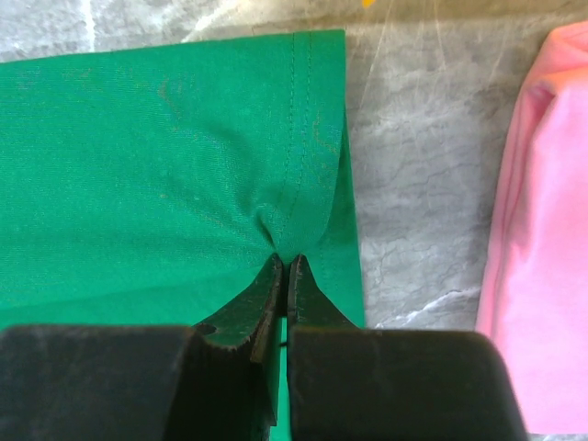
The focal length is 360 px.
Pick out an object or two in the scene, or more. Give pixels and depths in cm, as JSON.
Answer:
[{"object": "pink t-shirt", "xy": [547, 249], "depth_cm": 17.3}, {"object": "stitched hem", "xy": [304, 138], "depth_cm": 15.5}]

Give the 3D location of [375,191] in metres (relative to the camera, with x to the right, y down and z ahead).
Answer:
(0.036, -0.013, 0.177)

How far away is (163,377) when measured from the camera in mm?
31

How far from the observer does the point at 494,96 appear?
164mm

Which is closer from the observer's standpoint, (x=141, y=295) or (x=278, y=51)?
(x=278, y=51)

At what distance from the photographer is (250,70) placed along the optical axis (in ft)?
0.48

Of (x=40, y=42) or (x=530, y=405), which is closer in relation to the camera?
(x=40, y=42)

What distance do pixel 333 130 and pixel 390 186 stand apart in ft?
0.14

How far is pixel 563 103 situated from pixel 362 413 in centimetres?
16.3

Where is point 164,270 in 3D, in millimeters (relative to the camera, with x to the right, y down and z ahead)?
(-68, 26, 180)

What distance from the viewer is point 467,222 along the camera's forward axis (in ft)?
0.61

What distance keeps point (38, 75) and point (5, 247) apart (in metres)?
0.08

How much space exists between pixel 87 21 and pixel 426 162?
16.0cm

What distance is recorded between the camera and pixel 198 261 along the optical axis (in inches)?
7.05

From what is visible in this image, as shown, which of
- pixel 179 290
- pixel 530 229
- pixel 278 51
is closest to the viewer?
pixel 278 51

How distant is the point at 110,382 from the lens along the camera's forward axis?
0.101ft

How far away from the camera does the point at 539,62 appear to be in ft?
0.50

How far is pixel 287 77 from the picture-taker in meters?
0.15
